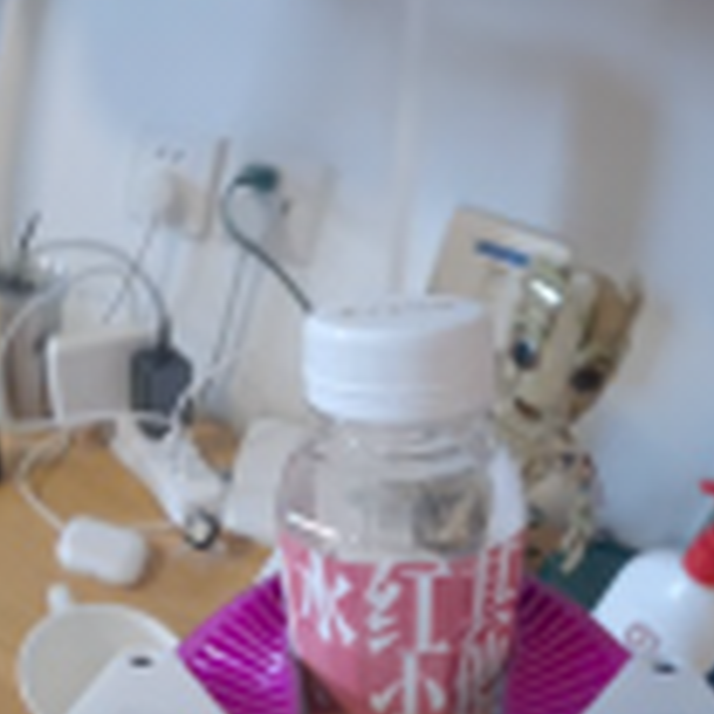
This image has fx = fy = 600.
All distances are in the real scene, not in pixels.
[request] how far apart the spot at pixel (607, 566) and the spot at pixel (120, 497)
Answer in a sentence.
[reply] As the crow flies, the spot at pixel (607, 566) to the spot at pixel (120, 497) is 14.7 inches.
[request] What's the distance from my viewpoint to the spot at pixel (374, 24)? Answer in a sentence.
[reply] Relative to the camera, the spot at pixel (374, 24) sits at a depth of 15.3 inches.
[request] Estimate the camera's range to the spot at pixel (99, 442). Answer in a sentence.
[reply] The camera is separated from the spot at pixel (99, 442) by 18.0 inches.
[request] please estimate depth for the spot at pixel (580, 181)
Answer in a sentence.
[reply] The spot at pixel (580, 181) is at a depth of 15.9 inches.
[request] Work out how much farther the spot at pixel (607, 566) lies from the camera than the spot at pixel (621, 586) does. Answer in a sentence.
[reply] The spot at pixel (607, 566) is more remote from the camera than the spot at pixel (621, 586) by 5.6 inches.
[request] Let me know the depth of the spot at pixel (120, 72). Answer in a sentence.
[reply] The z-distance from the camera to the spot at pixel (120, 72) is 17.4 inches.
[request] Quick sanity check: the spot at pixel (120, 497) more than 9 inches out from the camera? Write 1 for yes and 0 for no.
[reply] 1
